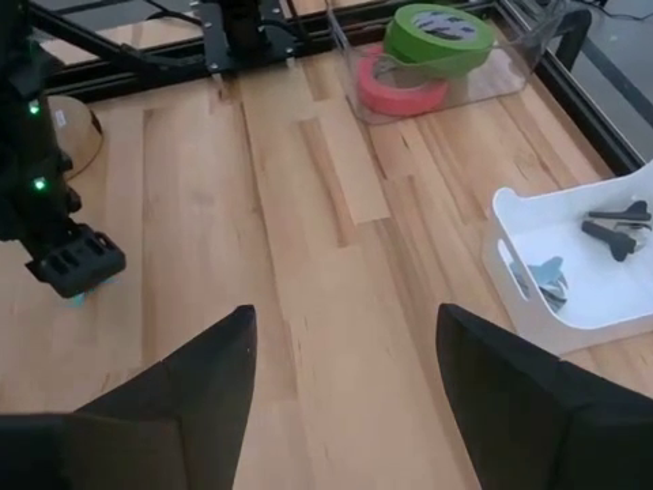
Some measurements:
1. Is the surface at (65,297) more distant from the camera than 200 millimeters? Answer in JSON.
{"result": true}
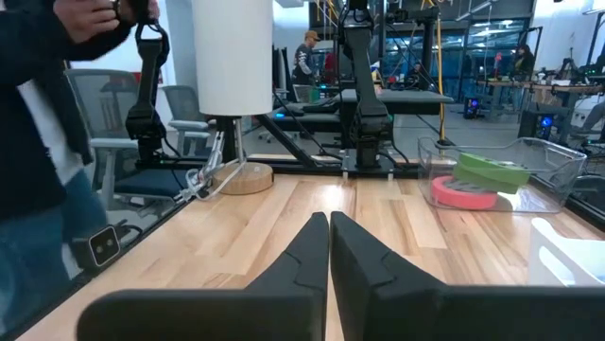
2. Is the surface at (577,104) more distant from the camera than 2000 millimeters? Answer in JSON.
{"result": true}
